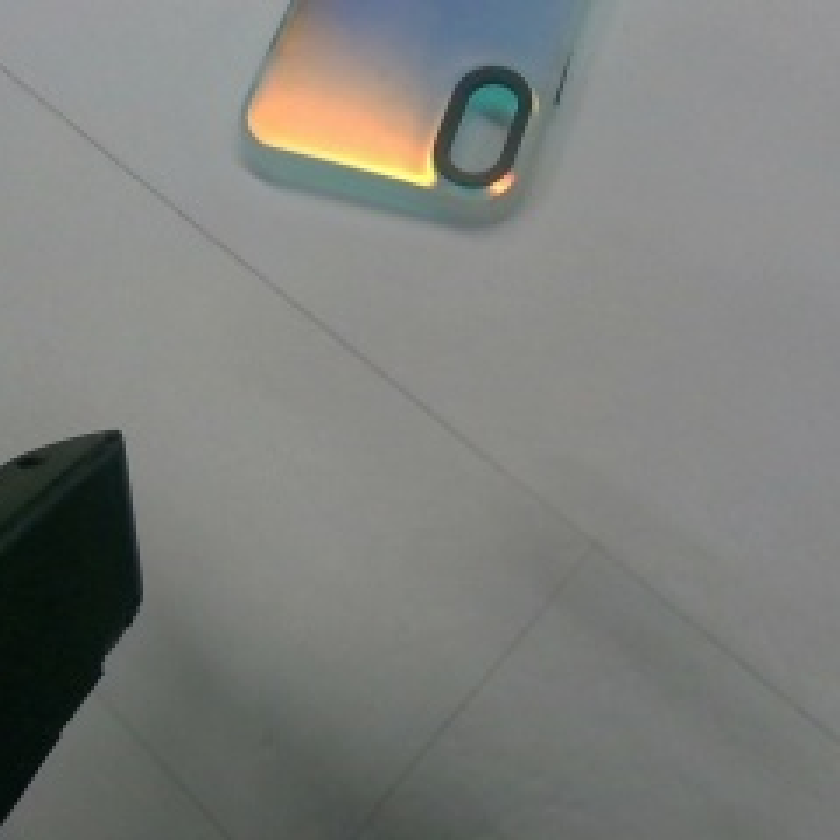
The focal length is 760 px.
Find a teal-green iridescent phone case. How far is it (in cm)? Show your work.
Position in the image: (407, 89)
Edges: (246, 110), (551, 110)
Size in the image = 551 − 246 = 305 px
Physical size ≈ 7.8 cm
Depth = focal length × physical size ÷ size in the image = 760 × 7.8 ÷ 305 = 19.4 cm
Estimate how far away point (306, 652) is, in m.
0.16
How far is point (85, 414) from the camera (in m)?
0.18
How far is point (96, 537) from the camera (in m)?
0.08
